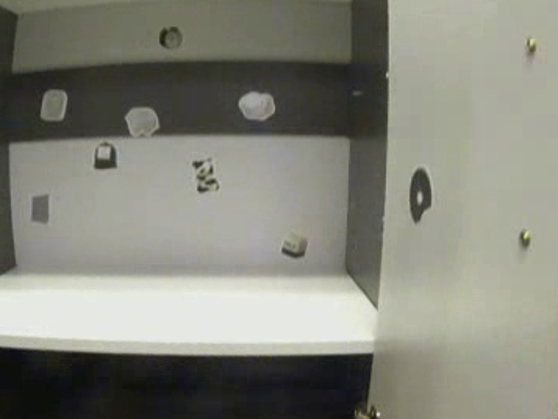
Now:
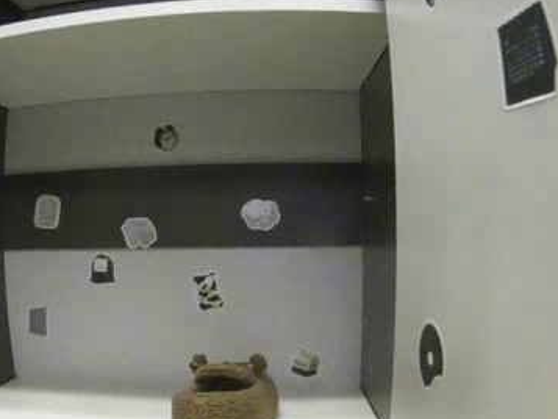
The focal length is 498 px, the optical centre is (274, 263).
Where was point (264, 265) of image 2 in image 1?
[259, 151]
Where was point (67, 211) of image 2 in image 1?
[74, 104]
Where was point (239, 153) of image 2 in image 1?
[239, 52]
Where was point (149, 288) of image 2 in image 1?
[149, 173]
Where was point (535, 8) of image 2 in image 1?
out of view
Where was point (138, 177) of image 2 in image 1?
[142, 73]
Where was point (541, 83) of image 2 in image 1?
out of view
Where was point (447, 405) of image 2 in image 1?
[434, 234]
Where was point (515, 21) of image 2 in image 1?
out of view
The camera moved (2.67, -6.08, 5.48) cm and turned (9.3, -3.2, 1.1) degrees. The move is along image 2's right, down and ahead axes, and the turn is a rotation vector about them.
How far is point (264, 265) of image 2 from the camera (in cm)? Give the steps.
Same point in image 1: (259, 151)
Lens distortion: too large to triangulate
Depth ≈ 66.4 cm
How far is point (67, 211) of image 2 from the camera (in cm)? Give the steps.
Same point in image 1: (74, 104)
Lens distortion: too large to triangulate
Depth ≈ 64.2 cm
